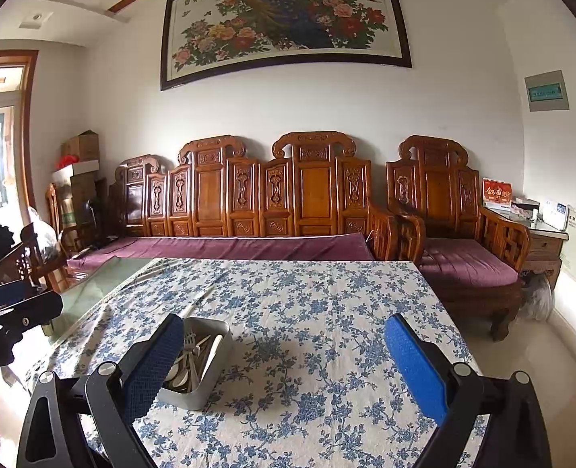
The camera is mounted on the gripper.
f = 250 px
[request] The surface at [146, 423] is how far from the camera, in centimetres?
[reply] 28.2 centimetres
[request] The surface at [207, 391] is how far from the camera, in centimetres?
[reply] 35.3 centimetres
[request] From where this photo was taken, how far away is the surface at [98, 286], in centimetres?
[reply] 75.0 centimetres
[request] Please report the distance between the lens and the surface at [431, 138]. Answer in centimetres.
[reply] 133.4 centimetres
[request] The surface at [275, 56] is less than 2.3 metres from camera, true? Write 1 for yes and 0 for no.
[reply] 1
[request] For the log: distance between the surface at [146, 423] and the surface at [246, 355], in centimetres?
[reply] 25.6 centimetres
